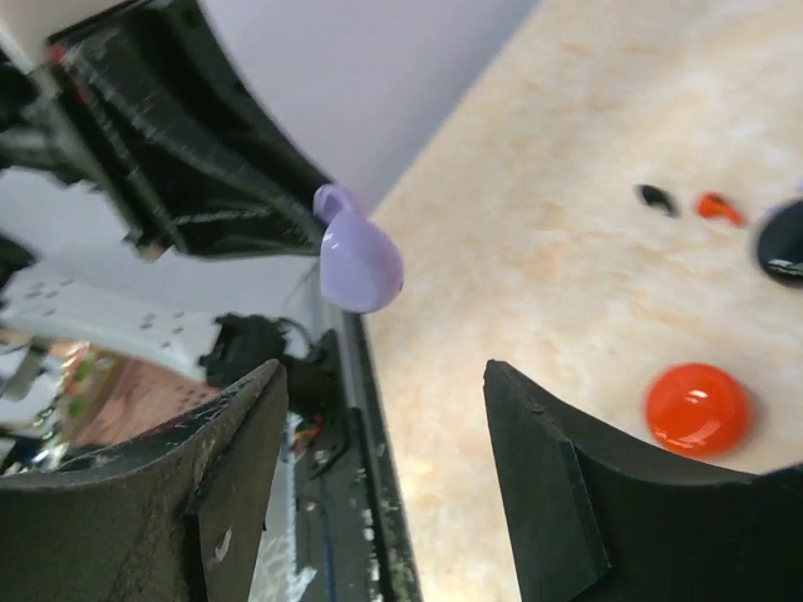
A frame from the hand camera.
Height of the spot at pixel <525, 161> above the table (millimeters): 0
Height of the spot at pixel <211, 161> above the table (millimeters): 256
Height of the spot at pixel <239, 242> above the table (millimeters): 228
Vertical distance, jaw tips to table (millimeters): 191
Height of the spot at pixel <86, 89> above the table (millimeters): 305
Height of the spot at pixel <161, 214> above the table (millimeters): 262
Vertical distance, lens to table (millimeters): 269
